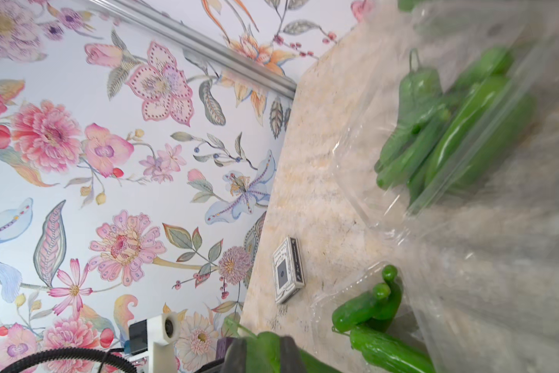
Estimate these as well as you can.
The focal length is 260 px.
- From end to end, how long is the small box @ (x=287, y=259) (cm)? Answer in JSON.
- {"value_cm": 9.1}
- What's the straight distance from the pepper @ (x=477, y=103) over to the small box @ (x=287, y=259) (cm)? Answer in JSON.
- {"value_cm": 30.8}
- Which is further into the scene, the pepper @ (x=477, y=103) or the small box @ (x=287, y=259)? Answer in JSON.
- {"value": "small box"}
